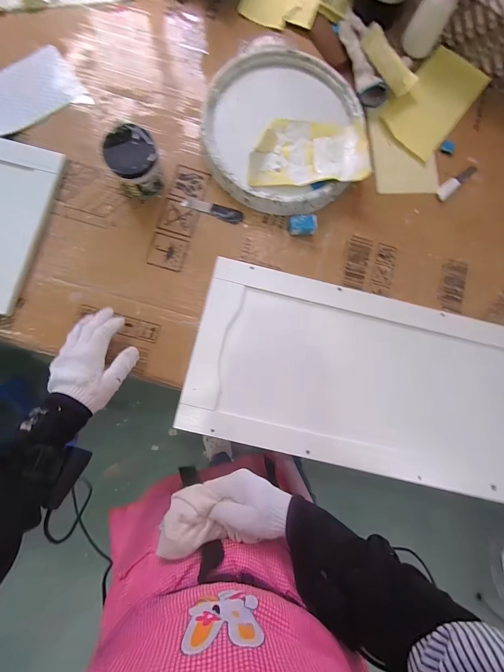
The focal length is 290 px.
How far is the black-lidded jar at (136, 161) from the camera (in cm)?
49.0
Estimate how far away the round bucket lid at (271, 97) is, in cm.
54.2
